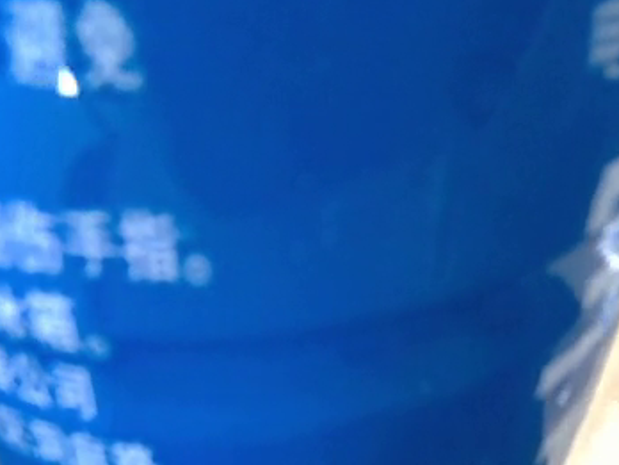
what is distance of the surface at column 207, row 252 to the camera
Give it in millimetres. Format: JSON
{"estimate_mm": 43}

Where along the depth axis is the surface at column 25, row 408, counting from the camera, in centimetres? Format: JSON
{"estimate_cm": 5.3}

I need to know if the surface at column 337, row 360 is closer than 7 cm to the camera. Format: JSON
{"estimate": true}

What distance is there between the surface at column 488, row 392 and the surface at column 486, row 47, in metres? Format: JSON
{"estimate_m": 0.026}

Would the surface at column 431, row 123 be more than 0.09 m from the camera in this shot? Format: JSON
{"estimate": false}

